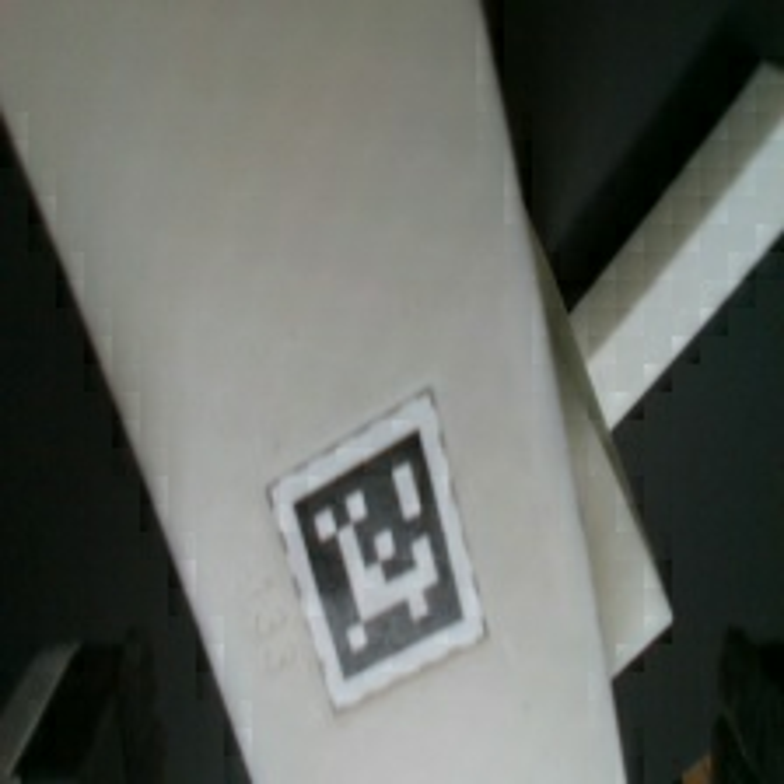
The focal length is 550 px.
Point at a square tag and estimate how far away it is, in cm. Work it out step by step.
Position in the image: (372, 530)
Endpoints: (295, 574), (461, 531)
Size in the image = sqrt((461 - 295)^2 + (574 - 531)^2) = 171 px
Actual size: about 2.5 cm
Depth = focal length * actual size / size in the image = 550 * 2.5 / 171 = 8.0 cm
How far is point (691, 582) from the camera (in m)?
0.277
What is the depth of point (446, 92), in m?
0.068
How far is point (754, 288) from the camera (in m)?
0.240
